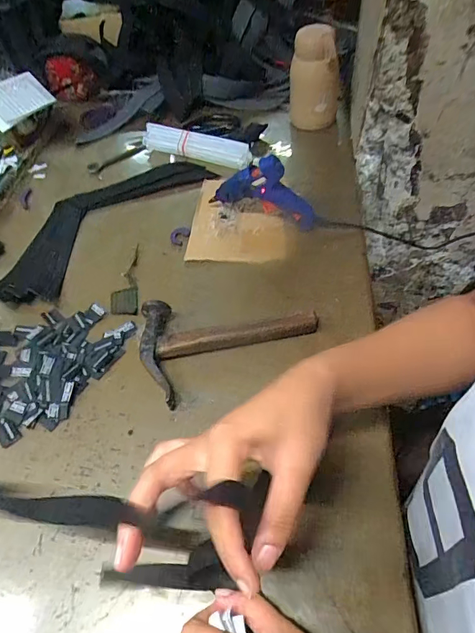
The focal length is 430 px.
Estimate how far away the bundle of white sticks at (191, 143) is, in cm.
68.0
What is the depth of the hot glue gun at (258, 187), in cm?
53.9
